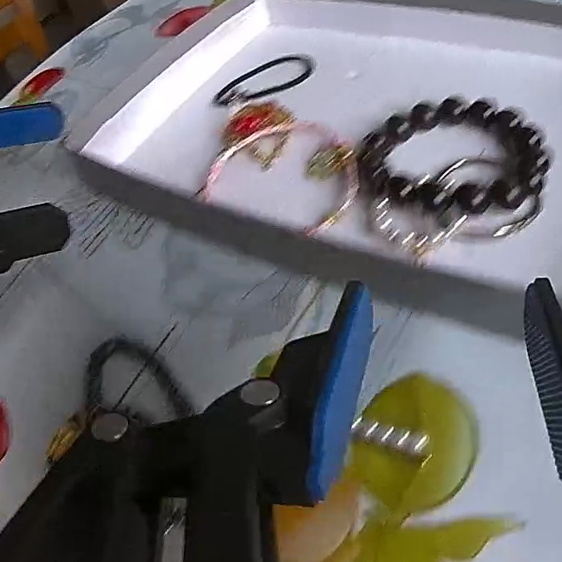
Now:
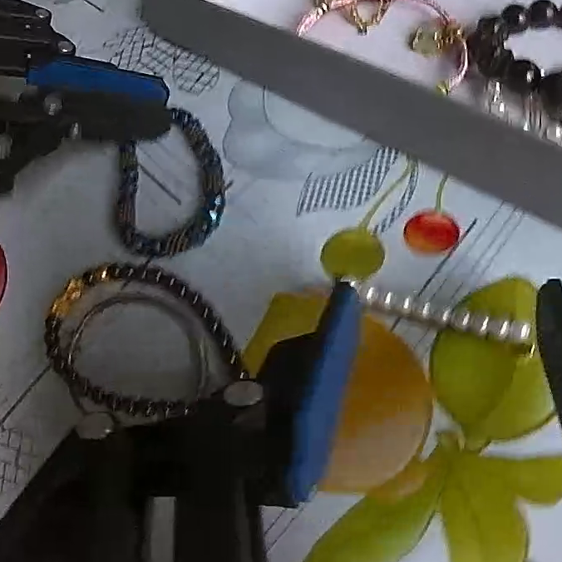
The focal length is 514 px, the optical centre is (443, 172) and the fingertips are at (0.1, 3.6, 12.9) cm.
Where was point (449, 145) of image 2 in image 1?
[340, 270]
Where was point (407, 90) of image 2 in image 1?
[297, 232]
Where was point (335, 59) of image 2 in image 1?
[236, 215]
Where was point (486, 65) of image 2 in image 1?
[371, 184]
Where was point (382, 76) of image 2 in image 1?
[275, 224]
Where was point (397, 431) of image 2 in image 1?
[330, 518]
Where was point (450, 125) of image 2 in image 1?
[340, 253]
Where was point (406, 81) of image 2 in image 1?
[294, 225]
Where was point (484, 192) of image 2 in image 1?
[381, 301]
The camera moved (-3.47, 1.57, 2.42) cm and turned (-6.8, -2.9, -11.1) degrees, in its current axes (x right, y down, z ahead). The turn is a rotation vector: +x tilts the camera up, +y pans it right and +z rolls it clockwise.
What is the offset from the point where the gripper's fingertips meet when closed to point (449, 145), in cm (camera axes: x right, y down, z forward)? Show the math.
Match in image 1: (340, 270)
Lens distortion: small
Corrected for the turn = (340, 270) rotated by (6.8, 2.9, 11.1) degrees = (357, 189)
Shift in x = 357 - 449 = -92 px
Pixels from centre = 357 - 443 = -86 px
Depth = (focal length * move right - pixels from centre * move ahead) / shift = (514 * (-3.47) - (-86) * 2.42) / (-92) = (-1783.58 - (-208.12)) / (-92) = -1575.46 / (-92) = 17.1 cm
Right of the camera = (x - centre x) * depth / focal length = (449 - 443) * 17.1 / 514 = 0.2 cm
Down from the camera = (y - centre y) * depth / focal length = (145 - 172) * 17.1 / 514 = -0.9 cm
From the fingertips = (right, down, depth) - fingertips = (0.2, -0.9, 17.1) - (0.1, 3.6, 12.9) = (0.1, -4.5, 4.2) cm
Between the fingers? no
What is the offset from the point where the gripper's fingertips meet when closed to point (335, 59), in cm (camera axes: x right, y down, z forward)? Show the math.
Match in image 1: (236, 215)
Lens distortion: too large to triangulate
Depth ≈ 16.0 cm
Right of the camera ≈ -3.5 cm
Down from the camera ≈ -3.6 cm
From the fingertips = (right, down, depth) - fingertips = (-3.5, -3.6, 16.0) - (0.1, 3.6, 12.9) = (-3.6, -7.2, 3.1) cm
Between the fingers? no
